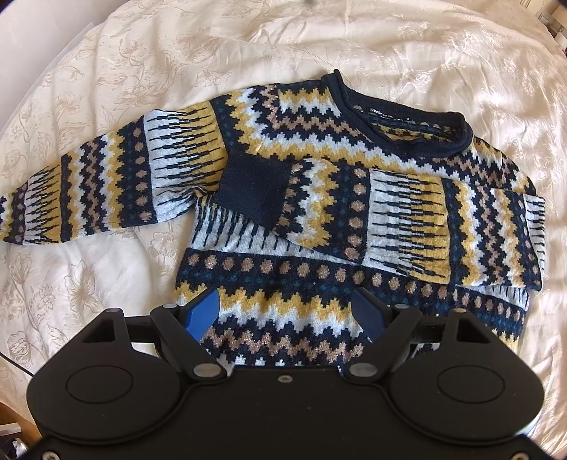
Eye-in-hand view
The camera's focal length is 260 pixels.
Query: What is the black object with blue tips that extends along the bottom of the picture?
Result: A two-fingered gripper
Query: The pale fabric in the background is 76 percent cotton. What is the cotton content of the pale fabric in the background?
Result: 76 percent
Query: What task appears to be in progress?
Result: A sweater is being folded.
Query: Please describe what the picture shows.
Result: A patterned knitted sweater in navy, yellow, white and tan lies on a cream bedspread, with one sleeve folded across its front and the other extended to the left, above a black gripper.
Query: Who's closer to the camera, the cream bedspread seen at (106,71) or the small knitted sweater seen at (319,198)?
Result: the small knitted sweater
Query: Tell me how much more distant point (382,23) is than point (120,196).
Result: 10.8 cm
